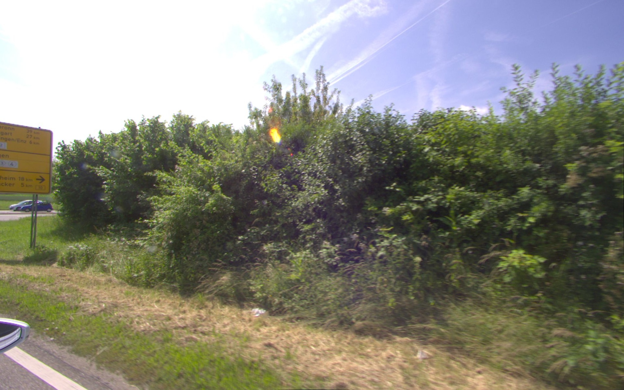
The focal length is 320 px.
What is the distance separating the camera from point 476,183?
565 centimetres

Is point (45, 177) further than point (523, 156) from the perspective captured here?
Yes

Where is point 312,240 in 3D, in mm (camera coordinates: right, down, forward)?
(3, 793, 6743)

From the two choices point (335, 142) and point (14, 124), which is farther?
point (14, 124)

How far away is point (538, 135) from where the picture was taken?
4883mm

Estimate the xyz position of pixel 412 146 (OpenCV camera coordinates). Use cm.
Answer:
(200, -105, 640)

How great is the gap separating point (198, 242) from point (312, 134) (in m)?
5.00

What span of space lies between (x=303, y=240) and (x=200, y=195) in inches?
105

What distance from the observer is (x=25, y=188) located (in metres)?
12.3

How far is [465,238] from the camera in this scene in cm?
523

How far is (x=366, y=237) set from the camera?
5.80m

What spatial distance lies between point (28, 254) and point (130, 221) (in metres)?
3.37

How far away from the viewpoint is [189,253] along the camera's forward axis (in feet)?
24.7

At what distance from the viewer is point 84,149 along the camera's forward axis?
50.7 ft

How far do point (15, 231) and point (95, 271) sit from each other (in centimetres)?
1193

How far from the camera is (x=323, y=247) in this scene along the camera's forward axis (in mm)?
6225

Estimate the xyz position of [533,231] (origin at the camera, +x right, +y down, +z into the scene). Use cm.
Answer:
(353, 48, 508)

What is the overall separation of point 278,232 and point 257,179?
1.83m

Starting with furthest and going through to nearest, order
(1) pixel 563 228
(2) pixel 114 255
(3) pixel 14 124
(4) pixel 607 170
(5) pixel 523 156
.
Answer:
1. (3) pixel 14 124
2. (2) pixel 114 255
3. (5) pixel 523 156
4. (1) pixel 563 228
5. (4) pixel 607 170

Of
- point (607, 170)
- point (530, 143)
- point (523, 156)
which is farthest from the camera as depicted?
point (523, 156)

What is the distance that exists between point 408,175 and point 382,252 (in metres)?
2.05

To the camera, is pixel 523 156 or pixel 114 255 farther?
pixel 114 255

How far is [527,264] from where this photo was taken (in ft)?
13.9
